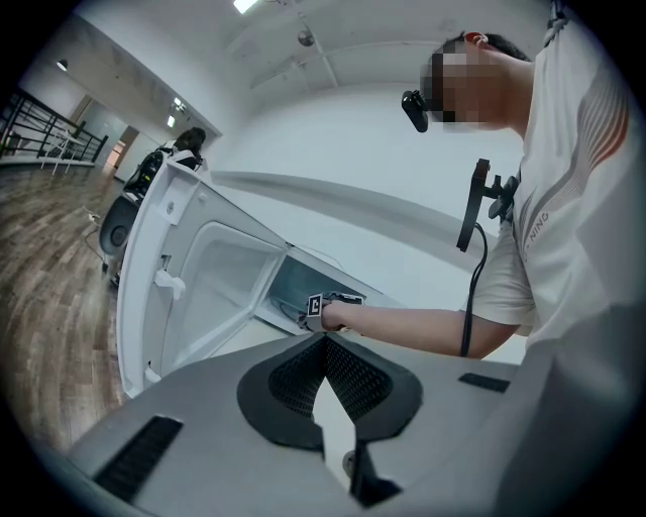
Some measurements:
(1) I want to know how far the spot at x=310, y=117 is from the spot at x=405, y=146. I need it in millimetres. Digits only.
Solution: 1154
(2) Which has the larger distance to the camera, the spot at x=245, y=335 or the spot at x=410, y=279?
Solution: spot at x=410, y=279
(3) Depth of the spot at x=220, y=187 from the viewer, in millimetres? Digits only.
Solution: 1890
(4) Depth reading at the spot at x=405, y=128, in millimetres? Digits only.
Solution: 794
